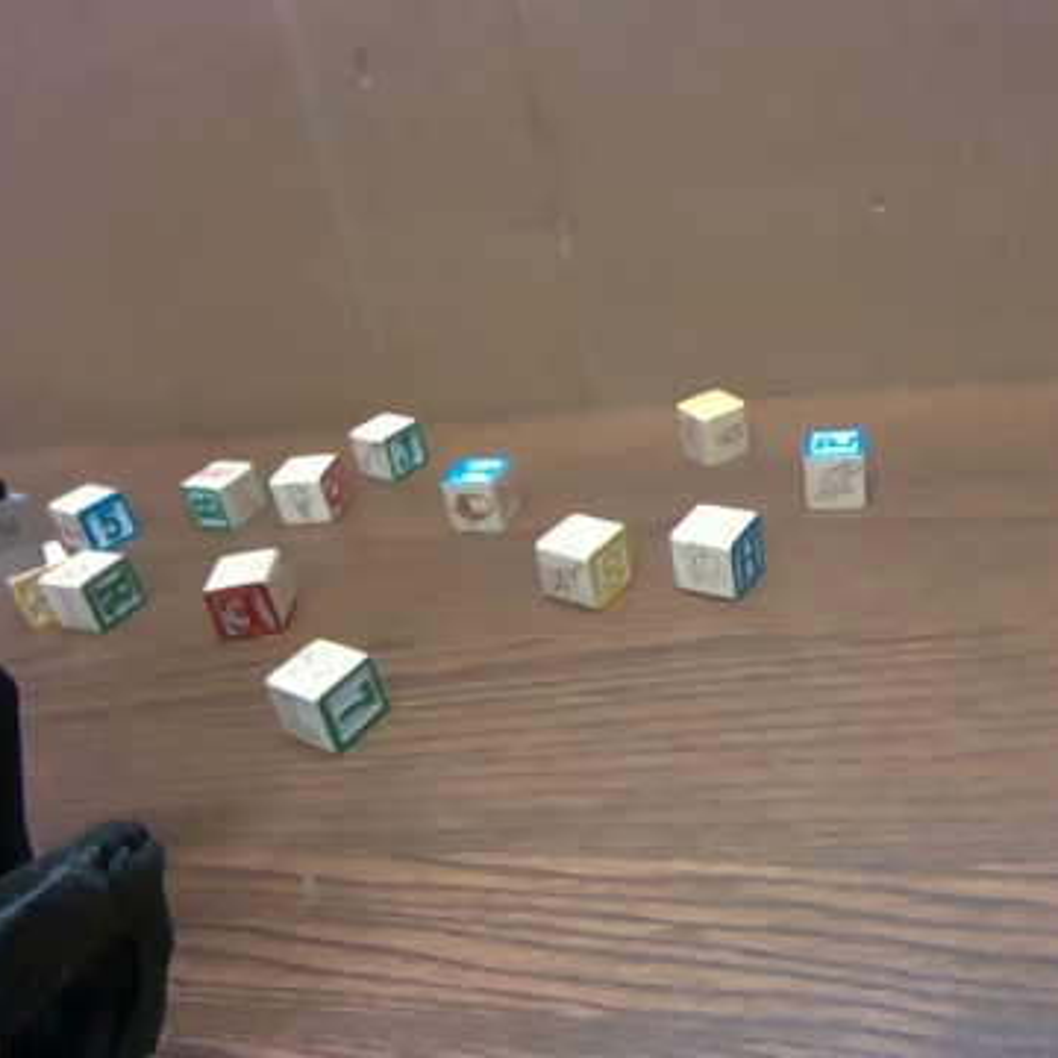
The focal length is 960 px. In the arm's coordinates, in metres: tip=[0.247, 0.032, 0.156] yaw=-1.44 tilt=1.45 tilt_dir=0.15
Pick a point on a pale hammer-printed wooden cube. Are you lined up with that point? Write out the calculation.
Pale hammer-printed wooden cube: pixel (324, 686)
Where the gripper would land, going straight down: below the image
Error right in the image ≈ -0.153 m
Error up in the image ≈ 0.216 m
Image right, in the arm's axes = (cos(yaw), sin(yaw)) = (cos(-1.44), sin(-1.44)) = (0.130, -0.991)
Image up, in the arm's axes = (-sin(yaw), cos(yaw)) = (0.991, 0.130)
Move = error right * image right + error up * image up = -0.153 * (0.130, -0.991) + 0.216 * (0.991, 0.130) = (0.194, 0.180) m
New position = tip + move = (0.247, 0.032) + (0.194, 0.180) = (0.441, 0.212) m
Length of the move = sqrt(0.194^2 + 0.180^2) = 0.265 m
Lined up (within 0.02 m)? 0.265 >= 0.02, so no
